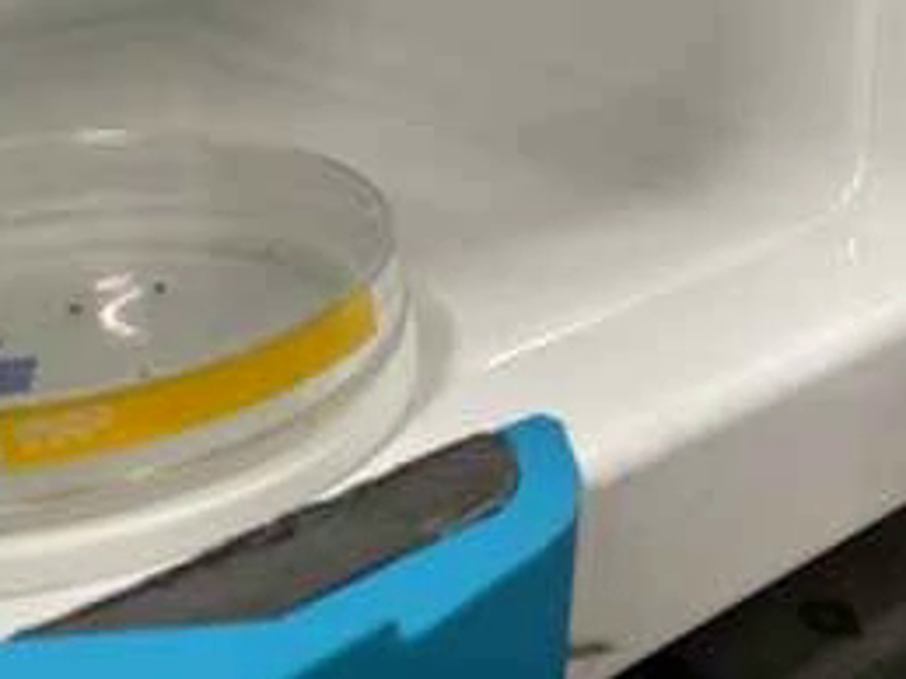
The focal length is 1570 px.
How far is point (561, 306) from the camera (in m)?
0.236
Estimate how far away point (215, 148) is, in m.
0.250
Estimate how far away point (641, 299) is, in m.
0.238
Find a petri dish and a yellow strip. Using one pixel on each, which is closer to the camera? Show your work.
Petri dish: pixel (22, 362), depth ≈ 21.1 cm
Yellow strip: pixel (54, 432), depth ≈ 16.4 cm
Comparison: 16.4 < 21.1
Closer: yellow strip
